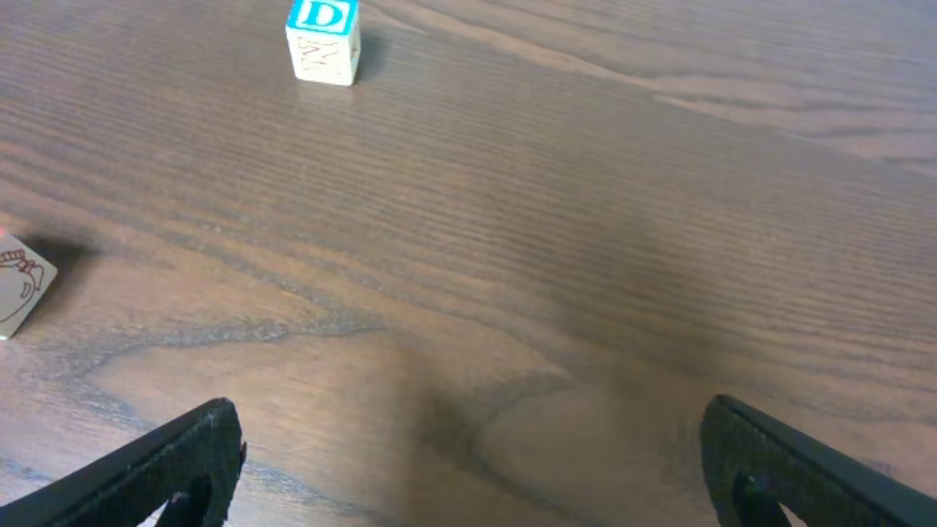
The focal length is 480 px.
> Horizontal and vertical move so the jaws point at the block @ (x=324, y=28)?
67 mm left, 79 mm up
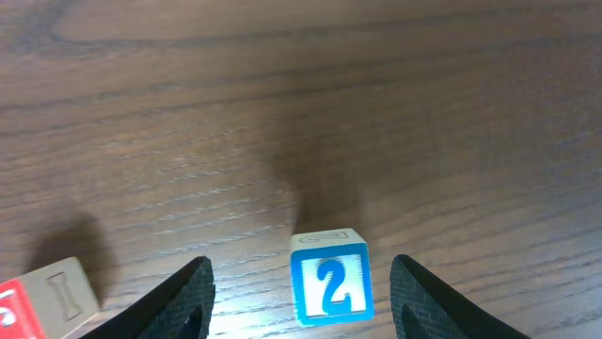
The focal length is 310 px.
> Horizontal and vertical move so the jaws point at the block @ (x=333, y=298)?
13 mm right, 17 mm down
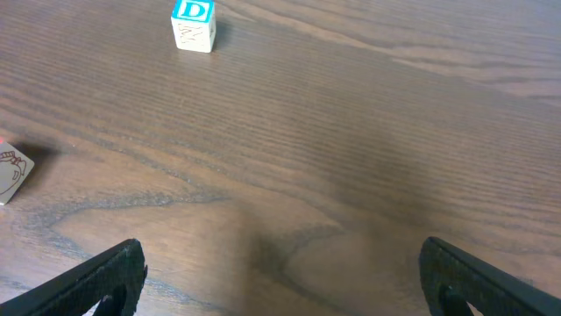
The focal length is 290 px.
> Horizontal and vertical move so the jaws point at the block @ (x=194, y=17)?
67 mm left, 78 mm up
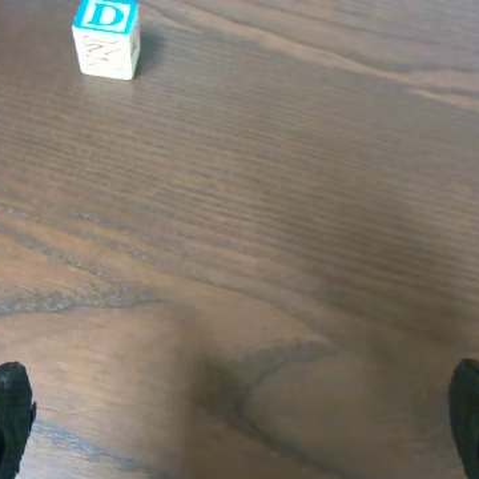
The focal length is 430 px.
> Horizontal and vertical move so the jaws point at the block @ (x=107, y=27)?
67 mm left, 78 mm up
